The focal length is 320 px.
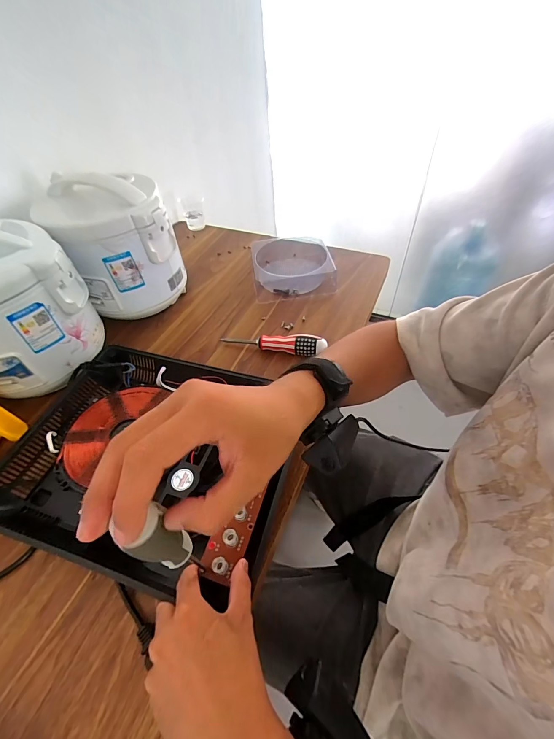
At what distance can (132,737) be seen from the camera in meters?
0.274

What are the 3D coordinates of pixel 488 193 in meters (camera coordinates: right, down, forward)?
(0.811, -0.676, 1.220)

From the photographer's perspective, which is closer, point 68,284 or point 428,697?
point 428,697

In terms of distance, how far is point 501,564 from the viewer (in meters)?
0.225

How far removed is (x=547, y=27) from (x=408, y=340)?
895 mm

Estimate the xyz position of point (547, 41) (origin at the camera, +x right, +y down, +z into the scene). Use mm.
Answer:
(614, -742, 720)

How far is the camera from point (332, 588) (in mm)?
501

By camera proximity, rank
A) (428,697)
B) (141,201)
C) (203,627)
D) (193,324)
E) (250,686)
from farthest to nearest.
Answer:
(193,324) → (141,201) → (428,697) → (203,627) → (250,686)

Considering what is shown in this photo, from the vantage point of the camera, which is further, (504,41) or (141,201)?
(504,41)

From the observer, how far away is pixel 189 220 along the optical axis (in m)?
0.912

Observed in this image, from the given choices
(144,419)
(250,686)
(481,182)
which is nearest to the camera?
(144,419)

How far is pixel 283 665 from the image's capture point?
1.386 ft

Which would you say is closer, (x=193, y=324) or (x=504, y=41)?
(x=193, y=324)

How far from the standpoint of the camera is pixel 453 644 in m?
0.238

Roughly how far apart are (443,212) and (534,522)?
54.21 inches

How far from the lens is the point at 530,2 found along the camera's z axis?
608 millimetres

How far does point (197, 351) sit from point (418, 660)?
49.3cm

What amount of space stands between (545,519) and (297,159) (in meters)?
1.310

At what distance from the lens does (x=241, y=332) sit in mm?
604

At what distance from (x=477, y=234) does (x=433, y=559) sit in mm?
1395

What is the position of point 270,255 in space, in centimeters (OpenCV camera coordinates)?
(-1.5, -26.9, 75.2)

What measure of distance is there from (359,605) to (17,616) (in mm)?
413

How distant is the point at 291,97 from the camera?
0.871 m
